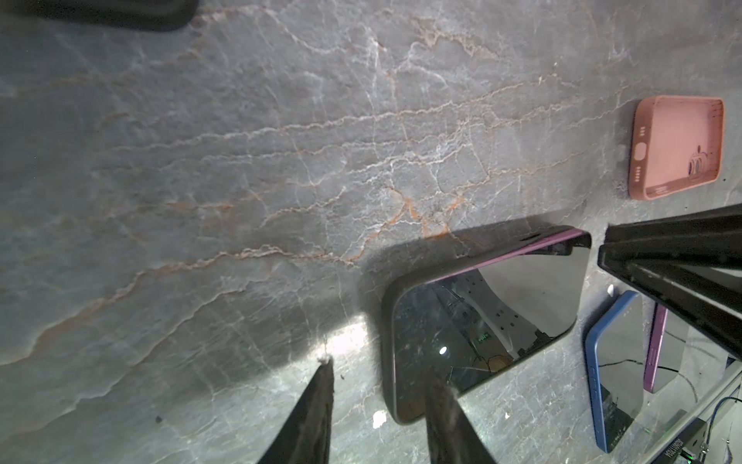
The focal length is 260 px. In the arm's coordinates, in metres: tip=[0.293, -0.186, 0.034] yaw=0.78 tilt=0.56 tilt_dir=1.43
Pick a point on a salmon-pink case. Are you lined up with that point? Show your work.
Salmon-pink case: pixel (678, 124)
Going straight down, the gripper lands at: (349, 339)
Gap right in the image ≈ 0.303 m
Gap up in the image ≈ 0.115 m
Image right, in the arm's axes = (cos(yaw), sin(yaw)) = (cos(0.78), sin(0.78)) = (0.711, 0.703)
Image up, in the arm's axes = (-sin(yaw), cos(yaw)) = (-0.703, 0.711)
Move = gap right × image right + gap up × image up = 0.303 × (0.711, 0.703) + 0.115 × (-0.703, 0.711) = (0.135, 0.295) m
Goal = tip + move = (0.293, -0.186) + (0.135, 0.295) = (0.428, 0.109) m
Length of the move = √(0.135² + 0.295²) = 0.324 m
Lined up (within 0.02 m)? 0.324 ≥ 0.02, so no
